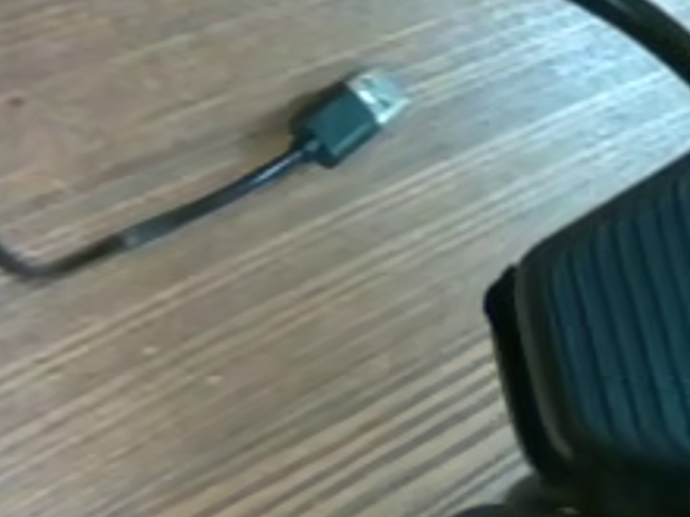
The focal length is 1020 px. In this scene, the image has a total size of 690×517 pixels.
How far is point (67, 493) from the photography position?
0.741 ft

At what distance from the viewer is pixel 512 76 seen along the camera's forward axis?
0.263m

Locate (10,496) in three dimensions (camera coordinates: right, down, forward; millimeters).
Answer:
(-63, 47, 222)

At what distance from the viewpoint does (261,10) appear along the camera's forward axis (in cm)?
23.9

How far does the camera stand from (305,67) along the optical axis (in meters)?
0.243

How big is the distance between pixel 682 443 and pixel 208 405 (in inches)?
7.03

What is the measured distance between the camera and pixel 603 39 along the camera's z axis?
274 mm

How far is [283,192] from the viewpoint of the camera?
0.242 m

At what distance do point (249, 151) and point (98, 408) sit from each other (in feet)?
0.206

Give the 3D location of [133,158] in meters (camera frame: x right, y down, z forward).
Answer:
(-0.042, -0.021, 0.229)

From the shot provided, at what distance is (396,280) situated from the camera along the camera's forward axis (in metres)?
0.252

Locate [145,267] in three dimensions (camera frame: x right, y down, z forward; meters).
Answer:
(-0.040, 0.002, 0.231)

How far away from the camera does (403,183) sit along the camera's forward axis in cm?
25.2

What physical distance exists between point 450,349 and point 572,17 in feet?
0.315

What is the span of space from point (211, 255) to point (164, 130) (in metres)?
0.029

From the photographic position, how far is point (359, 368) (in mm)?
248

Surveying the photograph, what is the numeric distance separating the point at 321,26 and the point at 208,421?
93mm
